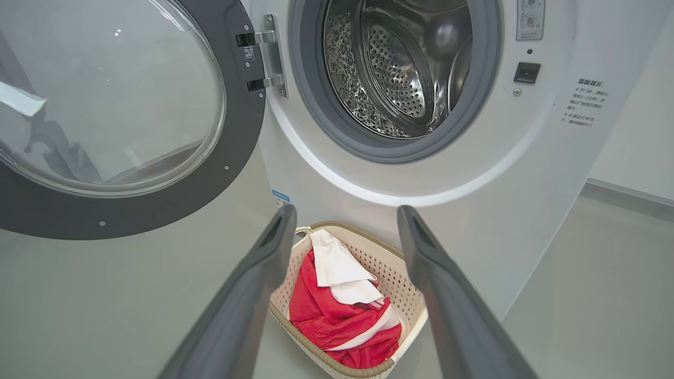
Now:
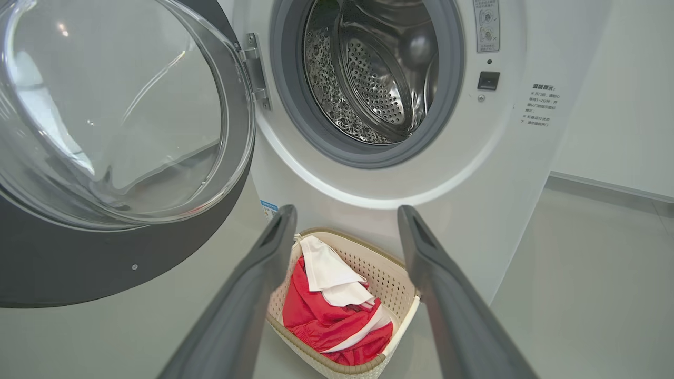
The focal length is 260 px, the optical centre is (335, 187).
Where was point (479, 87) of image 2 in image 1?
[515, 80]
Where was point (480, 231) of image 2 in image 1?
[503, 237]
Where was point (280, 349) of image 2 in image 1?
[285, 342]
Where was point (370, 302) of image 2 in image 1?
[380, 301]
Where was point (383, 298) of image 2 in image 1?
[392, 297]
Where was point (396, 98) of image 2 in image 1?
[417, 89]
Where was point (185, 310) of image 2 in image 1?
[192, 296]
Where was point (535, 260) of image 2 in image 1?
[556, 268]
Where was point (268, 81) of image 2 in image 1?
[285, 66]
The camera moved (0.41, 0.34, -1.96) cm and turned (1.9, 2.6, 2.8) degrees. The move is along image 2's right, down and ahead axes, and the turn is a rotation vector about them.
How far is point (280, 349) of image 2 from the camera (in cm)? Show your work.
In image 1: (285, 342)
Lens distortion: small
Without the rotation = (285, 342) rotated by (-1.9, -2.6, -2.8) degrees = (280, 358)
Shift in y = 358 - 349 = 9 px, too small to triangulate
Depth ≈ 48.6 cm
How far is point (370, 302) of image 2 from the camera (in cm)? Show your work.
In image 1: (380, 301)
Lens distortion: small
Without the rotation = (380, 301) rotated by (-1.9, -2.6, -2.8) degrees = (374, 308)
Shift in y = 308 - 302 = 6 px, too small to triangulate
Depth ≈ 49.2 cm
